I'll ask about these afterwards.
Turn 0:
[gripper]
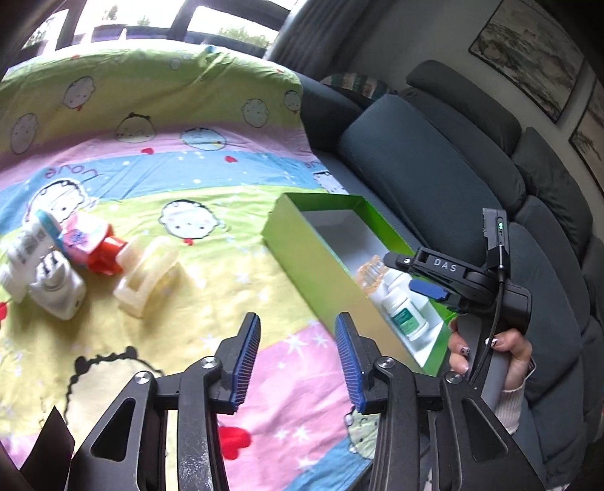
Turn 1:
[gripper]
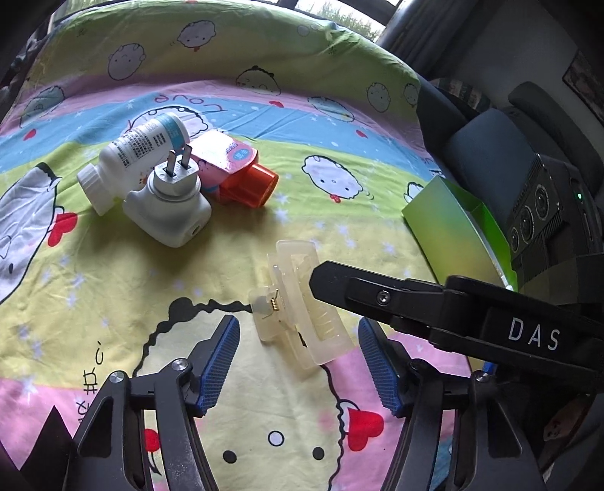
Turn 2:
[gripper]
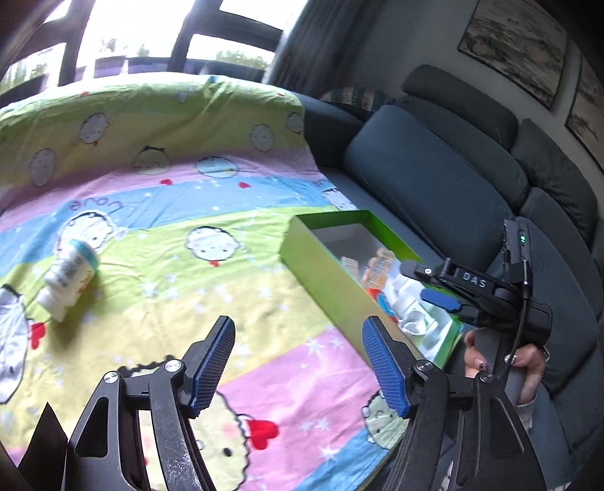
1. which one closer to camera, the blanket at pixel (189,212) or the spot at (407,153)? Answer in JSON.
{"answer": "blanket at pixel (189,212)"}
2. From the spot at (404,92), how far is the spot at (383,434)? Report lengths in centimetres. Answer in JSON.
{"answer_cm": 121.4}
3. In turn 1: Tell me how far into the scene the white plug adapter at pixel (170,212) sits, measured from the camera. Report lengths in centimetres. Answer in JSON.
{"answer_cm": 12.7}
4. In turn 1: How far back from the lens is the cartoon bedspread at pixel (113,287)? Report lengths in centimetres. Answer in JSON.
{"answer_cm": 11.8}
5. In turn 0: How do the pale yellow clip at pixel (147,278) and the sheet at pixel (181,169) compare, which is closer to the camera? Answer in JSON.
{"answer": "pale yellow clip"}
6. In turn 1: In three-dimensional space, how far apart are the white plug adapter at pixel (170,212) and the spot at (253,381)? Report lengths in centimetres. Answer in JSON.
{"answer_cm": 11.6}
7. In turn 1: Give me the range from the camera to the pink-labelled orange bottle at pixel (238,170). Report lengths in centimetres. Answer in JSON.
{"answer_cm": 16.3}
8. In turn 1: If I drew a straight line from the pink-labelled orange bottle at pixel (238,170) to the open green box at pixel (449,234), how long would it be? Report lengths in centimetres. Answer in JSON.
{"answer_cm": 22.2}
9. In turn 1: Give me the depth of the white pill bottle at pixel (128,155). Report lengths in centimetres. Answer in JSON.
{"answer_cm": 12.3}
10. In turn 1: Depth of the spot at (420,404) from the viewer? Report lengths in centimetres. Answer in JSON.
{"answer_cm": 5.4}
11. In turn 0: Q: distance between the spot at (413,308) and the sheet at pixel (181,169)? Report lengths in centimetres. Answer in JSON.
{"answer_cm": 42.4}
